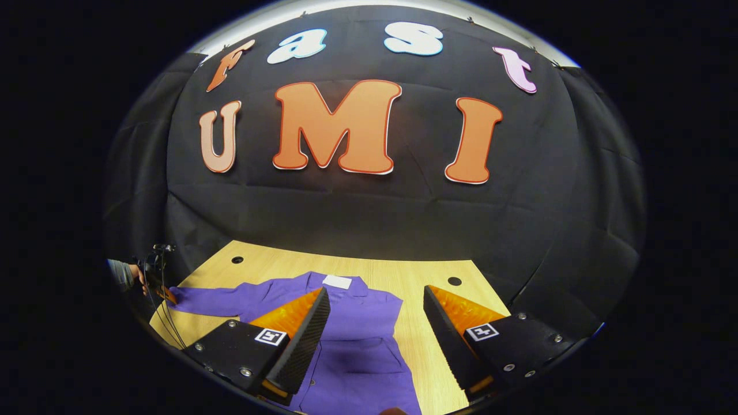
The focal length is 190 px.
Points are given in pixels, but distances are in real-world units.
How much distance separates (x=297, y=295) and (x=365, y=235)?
319 mm

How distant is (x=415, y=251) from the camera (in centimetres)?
67.4

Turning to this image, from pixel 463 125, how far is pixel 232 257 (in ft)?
3.21

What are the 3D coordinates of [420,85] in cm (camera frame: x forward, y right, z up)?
(35.7, 13.1, 37.5)

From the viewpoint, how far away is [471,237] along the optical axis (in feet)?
2.06

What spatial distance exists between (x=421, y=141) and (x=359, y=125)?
0.17 m

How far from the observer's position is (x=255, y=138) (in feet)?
1.45

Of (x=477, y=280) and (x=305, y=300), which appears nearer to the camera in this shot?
(x=305, y=300)

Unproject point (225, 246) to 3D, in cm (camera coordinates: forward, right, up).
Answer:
(65.4, -67.3, -17.7)

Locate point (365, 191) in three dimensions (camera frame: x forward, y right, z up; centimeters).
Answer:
(53.6, -1.1, 7.2)

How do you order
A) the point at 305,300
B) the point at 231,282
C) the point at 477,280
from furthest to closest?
the point at 477,280 → the point at 231,282 → the point at 305,300

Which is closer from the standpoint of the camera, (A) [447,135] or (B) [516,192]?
(A) [447,135]

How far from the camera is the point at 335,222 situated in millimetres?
606

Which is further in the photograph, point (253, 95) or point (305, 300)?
point (253, 95)

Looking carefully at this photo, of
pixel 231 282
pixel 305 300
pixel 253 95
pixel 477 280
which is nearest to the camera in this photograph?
pixel 305 300

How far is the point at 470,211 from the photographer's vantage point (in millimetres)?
562

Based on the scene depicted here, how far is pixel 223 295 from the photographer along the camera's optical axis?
37.9cm

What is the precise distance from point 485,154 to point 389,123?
300 mm

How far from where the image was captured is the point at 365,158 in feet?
1.55

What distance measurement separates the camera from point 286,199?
0.56 m

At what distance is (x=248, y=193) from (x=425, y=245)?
2.216ft

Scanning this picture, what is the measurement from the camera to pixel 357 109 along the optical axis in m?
0.40

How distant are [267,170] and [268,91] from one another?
291 mm
